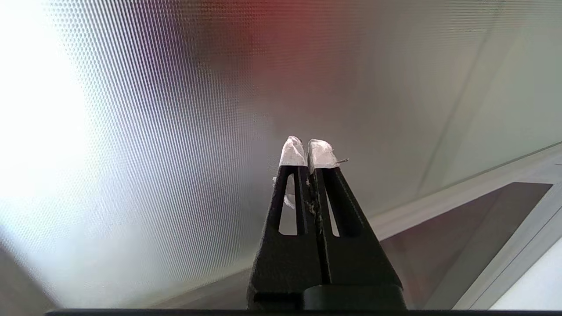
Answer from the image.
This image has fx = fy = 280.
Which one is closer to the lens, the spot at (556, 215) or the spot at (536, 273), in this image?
the spot at (556, 215)
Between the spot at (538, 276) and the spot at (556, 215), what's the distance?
14.1 cm
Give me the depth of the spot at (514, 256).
47.8 cm
